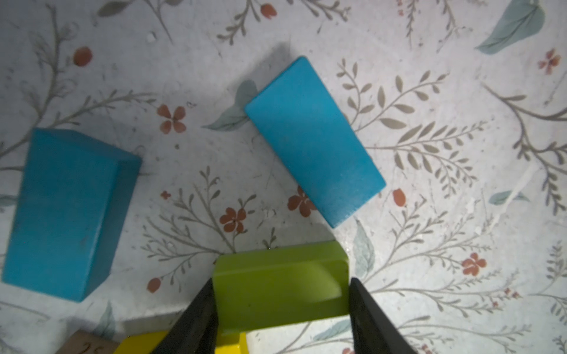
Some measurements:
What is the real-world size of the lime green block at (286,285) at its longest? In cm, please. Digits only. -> 5.8
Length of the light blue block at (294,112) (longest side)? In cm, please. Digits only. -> 5.8
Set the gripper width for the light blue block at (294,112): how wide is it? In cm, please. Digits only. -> 2.9
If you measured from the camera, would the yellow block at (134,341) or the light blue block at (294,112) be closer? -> light blue block
